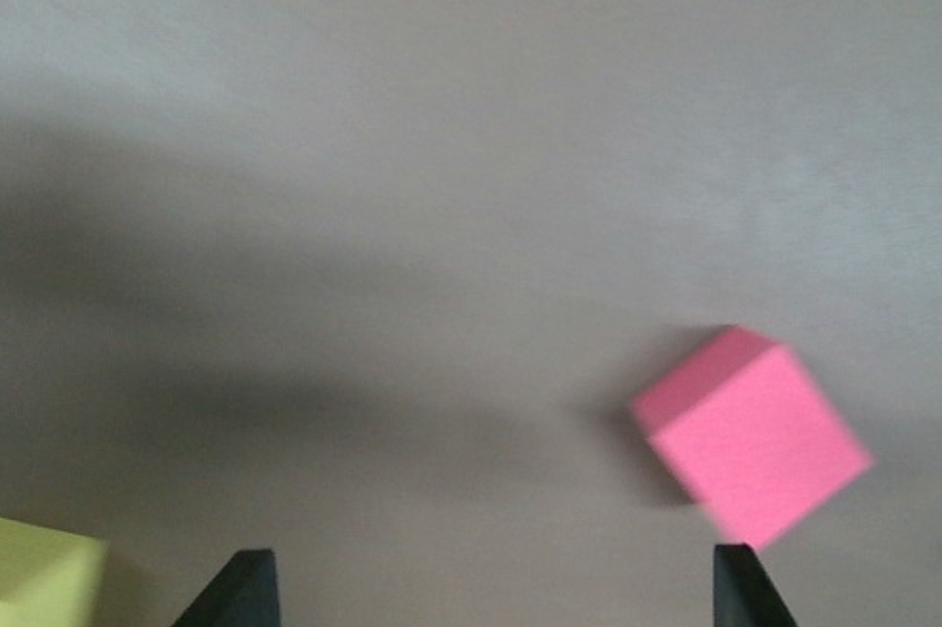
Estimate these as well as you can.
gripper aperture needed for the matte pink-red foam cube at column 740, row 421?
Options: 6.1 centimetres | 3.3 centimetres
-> 6.1 centimetres
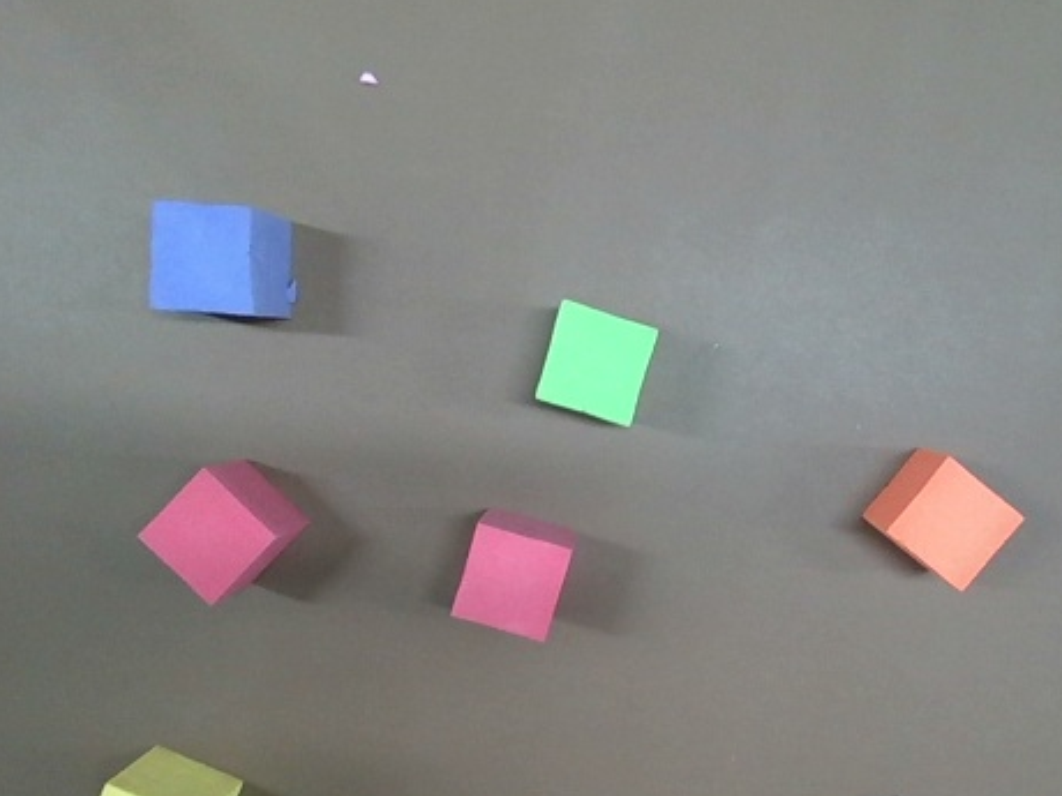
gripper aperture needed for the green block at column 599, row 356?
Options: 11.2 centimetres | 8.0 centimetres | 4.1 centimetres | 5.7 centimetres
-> 5.7 centimetres
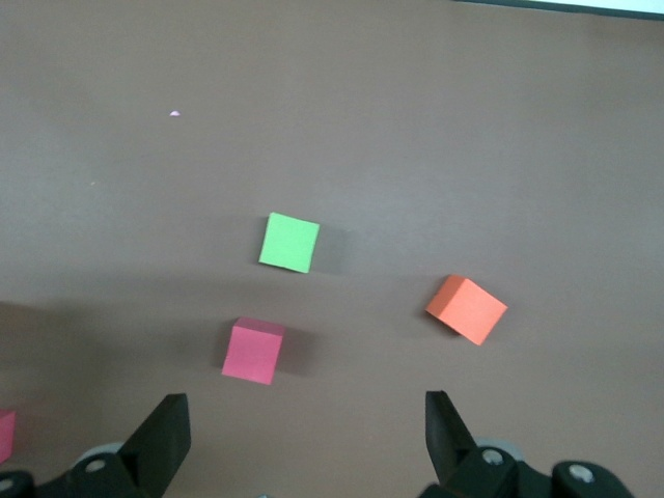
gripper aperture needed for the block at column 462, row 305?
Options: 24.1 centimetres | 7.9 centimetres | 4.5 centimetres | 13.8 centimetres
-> 7.9 centimetres
